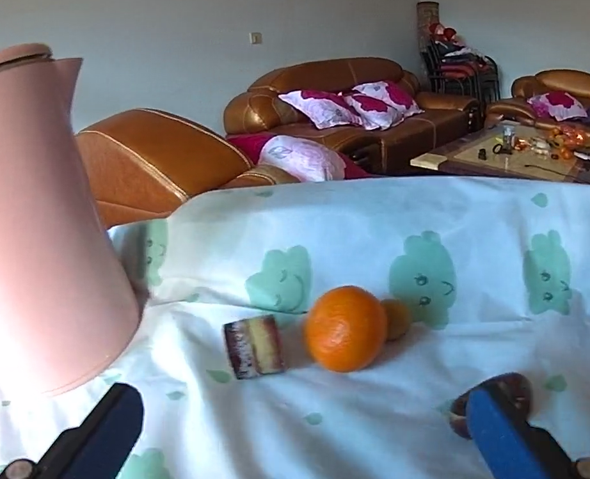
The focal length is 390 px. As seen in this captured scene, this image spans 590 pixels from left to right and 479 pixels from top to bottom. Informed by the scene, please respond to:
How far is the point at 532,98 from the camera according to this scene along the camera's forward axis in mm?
2976

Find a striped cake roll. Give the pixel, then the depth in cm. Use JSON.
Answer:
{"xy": [253, 346], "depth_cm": 20.2}

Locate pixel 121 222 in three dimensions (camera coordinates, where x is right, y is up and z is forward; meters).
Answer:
(-0.600, 0.066, 1.264)

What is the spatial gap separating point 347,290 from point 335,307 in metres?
0.012

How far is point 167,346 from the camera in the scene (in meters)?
0.236

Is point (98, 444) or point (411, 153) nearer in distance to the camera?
point (98, 444)

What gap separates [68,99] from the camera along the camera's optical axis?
217mm

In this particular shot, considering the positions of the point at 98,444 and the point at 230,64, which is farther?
the point at 230,64

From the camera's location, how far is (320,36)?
2985 mm

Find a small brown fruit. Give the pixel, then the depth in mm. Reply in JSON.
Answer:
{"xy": [398, 319], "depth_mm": 225}

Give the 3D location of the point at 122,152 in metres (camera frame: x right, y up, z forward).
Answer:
(-0.511, 0.267, 1.069)

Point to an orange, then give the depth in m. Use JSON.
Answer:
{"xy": [344, 329], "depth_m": 0.197}

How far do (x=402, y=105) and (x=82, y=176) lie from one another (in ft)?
9.649

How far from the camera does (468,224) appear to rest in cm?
24.9

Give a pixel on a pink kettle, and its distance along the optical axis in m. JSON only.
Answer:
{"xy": [8, 222], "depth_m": 0.179}

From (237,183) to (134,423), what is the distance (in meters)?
0.993

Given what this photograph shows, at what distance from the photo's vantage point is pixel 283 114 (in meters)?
2.361

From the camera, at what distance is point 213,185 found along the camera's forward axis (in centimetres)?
104.7

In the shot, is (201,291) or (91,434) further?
(201,291)

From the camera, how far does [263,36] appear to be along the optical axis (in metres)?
2.611
